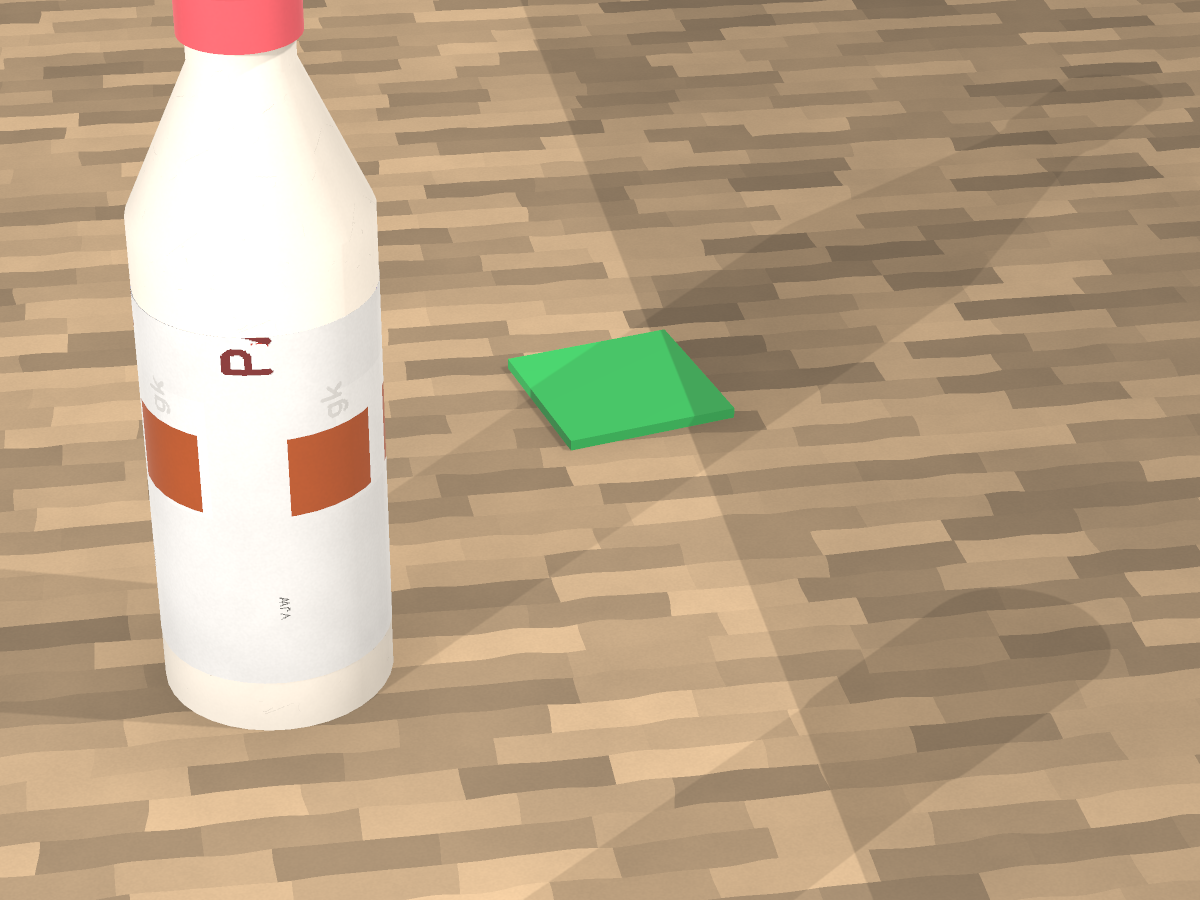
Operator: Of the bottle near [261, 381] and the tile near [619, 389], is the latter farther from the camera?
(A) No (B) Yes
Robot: (B) Yes
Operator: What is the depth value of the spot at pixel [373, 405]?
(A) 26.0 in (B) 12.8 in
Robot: (A) 26.0 in
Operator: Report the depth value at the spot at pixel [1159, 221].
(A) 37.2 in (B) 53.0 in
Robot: (A) 37.2 in
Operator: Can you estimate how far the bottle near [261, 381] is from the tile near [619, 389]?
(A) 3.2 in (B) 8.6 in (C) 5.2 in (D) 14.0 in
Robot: (B) 8.6 in
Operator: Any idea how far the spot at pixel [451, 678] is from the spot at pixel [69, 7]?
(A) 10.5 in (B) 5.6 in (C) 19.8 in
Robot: (C) 19.8 in
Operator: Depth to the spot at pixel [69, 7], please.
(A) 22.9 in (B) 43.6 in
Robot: (B) 43.6 in
